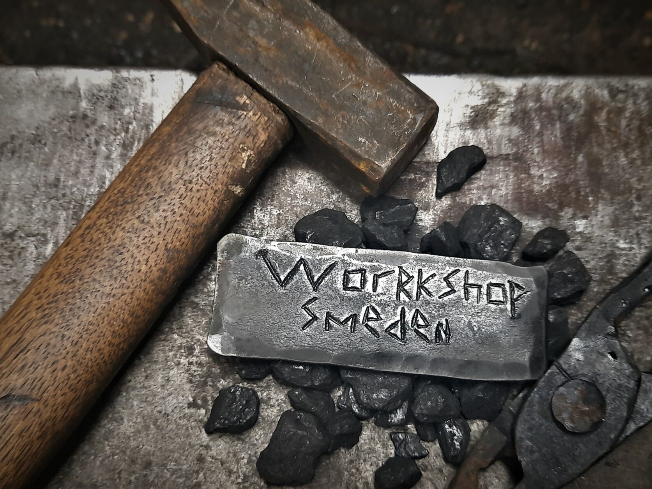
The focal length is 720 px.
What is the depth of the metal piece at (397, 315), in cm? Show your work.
Opposite edges: (216, 294), (545, 326)
Actual size ≈ 11.4 cm
Apparent size = √((545 - 216)² + (326 - 294)²) = 331 px
Distance = focal length × actual size / apparent size = 720 × 11.4 / 331 = 24.8 cm
